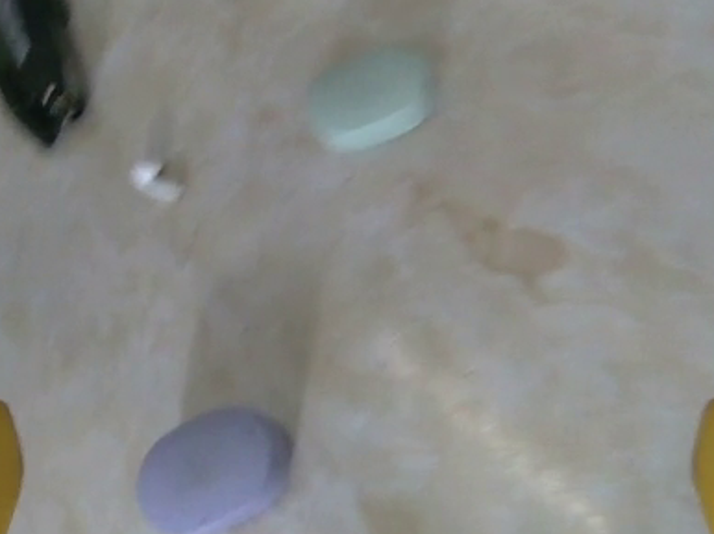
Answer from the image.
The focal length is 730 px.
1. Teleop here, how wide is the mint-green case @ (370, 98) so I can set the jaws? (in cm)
4.1
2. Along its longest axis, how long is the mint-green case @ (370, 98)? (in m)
0.059
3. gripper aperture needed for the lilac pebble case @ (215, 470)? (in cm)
4.2
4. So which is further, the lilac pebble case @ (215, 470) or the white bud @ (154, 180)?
white bud
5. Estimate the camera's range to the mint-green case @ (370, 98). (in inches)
12.9
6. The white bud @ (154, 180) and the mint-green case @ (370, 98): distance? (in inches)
4.9
